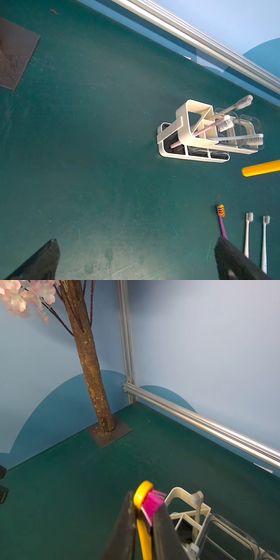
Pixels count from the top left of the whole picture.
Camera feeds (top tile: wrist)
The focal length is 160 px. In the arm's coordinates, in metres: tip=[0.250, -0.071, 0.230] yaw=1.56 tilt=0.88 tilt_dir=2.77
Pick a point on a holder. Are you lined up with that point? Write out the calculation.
Holder: pixel (182, 117)
Spot straight below the gripper: (90, 221)
Offset right in the picture ≈ 0.145 m
Offset up in the picture ≈ 0.177 m
Picture right, in the arm's axes = (cos(yaw), sin(yaw)) = (cos(1.56), sin(1.56)) = (0.011, 1.000)
Picture up, in the arm's axes = (-sin(yaw), cos(yaw)) = (-1.000, 0.011)
Move = offset right × picture right + offset up × picture up = 0.145 × (0.011, 1.000) + 0.177 × (-1.000, 0.011) = (-0.175, 0.147) m
New position = tip + move = (0.250, -0.071) + (-0.175, 0.147) = (0.075, 0.076) m
Distance to move = √((-0.175)² + 0.147²) = 0.229 m
Lined up (within 0.02 m)? 0.229 ≥ 0.02, so no
